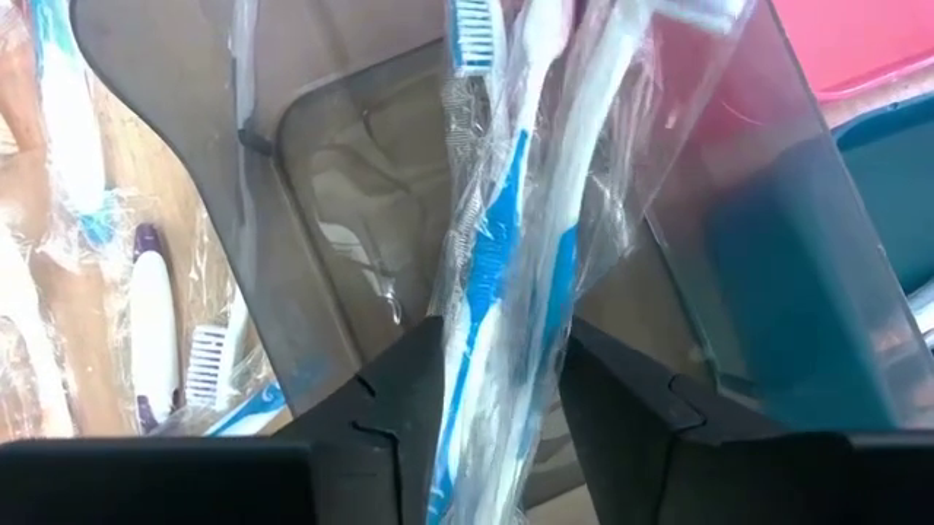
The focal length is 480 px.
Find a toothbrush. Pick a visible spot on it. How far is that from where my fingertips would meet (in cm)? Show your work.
Where the fingertips would meet: at (511, 339), depth ≈ 10.9 cm
Toothbrush: at (153, 344), depth ≈ 16.6 cm
Forward = object depth - fingertip depth = 16.6 - 10.9 = 5.7 cm
Right of the fingertips ≈ -12.0 cm
Down from the fingertips ≈ 1.2 cm
Distance = √(forward² + right² + down²) = √(5.7² + (-12.0)² + 1.2²) = 13.3 cm
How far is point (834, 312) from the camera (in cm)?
11.5
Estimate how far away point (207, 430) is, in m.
0.162
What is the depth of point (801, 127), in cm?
10.6
